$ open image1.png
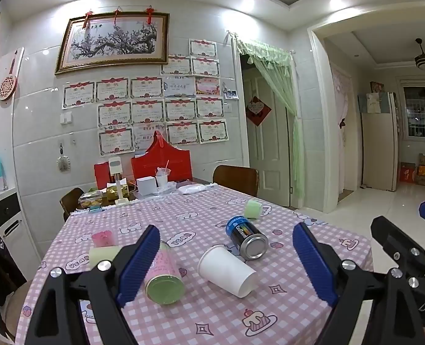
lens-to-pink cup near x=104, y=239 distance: 0.381 m.
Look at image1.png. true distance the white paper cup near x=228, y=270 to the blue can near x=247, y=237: 0.097 m.
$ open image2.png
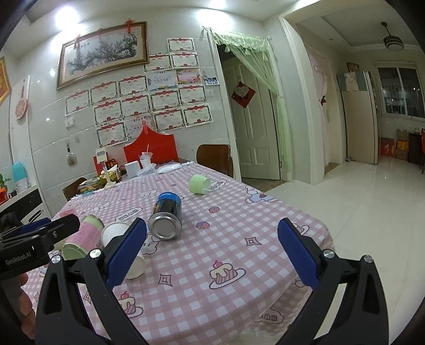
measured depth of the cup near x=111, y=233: 0.227 m.
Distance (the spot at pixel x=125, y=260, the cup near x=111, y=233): 0.199 m.
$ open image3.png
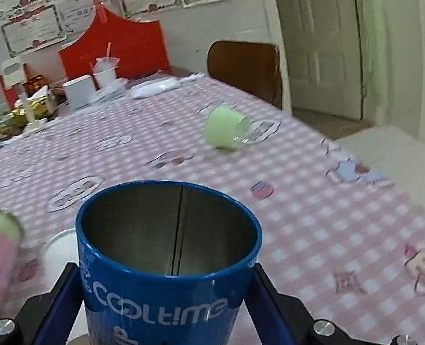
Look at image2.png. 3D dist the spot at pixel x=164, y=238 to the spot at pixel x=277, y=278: 0.214 m.
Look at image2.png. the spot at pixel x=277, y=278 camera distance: 0.170 m.
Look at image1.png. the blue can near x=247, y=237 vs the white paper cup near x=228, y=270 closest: The white paper cup.
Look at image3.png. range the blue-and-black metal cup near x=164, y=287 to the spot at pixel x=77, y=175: 0.431 m.
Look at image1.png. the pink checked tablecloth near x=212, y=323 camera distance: 0.215 m.
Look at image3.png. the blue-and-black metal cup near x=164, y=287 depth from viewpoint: 0.077 m.
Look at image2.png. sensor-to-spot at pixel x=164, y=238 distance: 0.289 m.
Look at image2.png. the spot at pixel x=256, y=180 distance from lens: 2.521 m.
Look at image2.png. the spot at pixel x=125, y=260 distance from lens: 0.075 m.
